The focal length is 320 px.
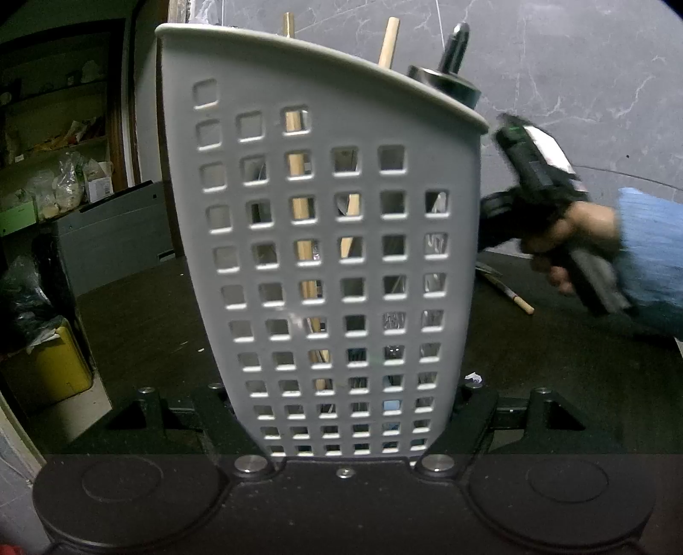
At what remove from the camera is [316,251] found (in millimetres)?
68

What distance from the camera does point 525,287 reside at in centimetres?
31.9

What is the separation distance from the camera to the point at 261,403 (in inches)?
3.27

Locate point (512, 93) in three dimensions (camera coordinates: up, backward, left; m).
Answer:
(0.281, -0.339, -0.232)

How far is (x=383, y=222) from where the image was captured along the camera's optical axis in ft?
0.215

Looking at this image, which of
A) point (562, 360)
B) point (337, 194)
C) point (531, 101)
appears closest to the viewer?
point (337, 194)

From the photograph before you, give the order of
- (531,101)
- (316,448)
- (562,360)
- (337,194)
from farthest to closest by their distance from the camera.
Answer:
(531,101) > (562,360) > (316,448) > (337,194)

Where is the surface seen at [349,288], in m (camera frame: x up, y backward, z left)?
(0.001, -0.073, -0.001)

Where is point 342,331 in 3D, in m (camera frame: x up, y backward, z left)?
(-0.009, -0.075, 0.001)

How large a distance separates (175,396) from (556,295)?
0.369 m

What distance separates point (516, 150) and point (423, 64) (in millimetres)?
311

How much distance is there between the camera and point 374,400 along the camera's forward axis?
83 millimetres

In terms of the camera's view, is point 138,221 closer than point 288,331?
No

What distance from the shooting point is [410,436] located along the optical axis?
8.9 cm

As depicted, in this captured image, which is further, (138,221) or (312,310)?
(138,221)

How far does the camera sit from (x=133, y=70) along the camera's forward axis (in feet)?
3.802

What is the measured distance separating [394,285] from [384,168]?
26 millimetres

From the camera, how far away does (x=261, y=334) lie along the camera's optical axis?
75 mm

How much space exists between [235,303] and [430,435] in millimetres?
68

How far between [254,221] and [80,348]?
1.814 m

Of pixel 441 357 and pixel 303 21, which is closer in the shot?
pixel 441 357

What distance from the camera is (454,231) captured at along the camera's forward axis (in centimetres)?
6.7

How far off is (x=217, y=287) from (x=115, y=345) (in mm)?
269
